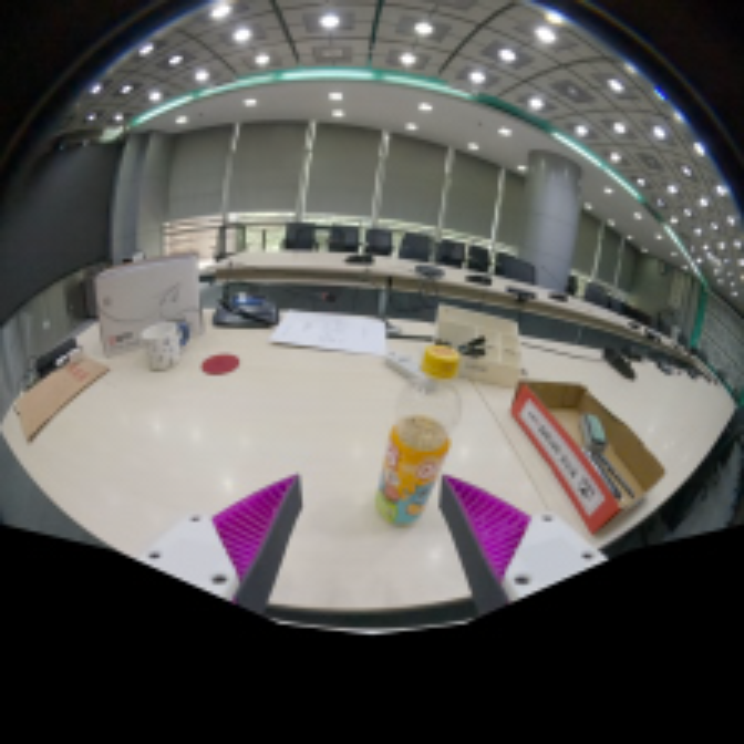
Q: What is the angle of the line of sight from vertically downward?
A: Approximately 61°
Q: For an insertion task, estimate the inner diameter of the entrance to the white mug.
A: Approximately 9 cm
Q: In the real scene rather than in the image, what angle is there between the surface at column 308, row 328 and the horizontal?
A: Approximately 3°
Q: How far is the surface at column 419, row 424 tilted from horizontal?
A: Approximately 85°
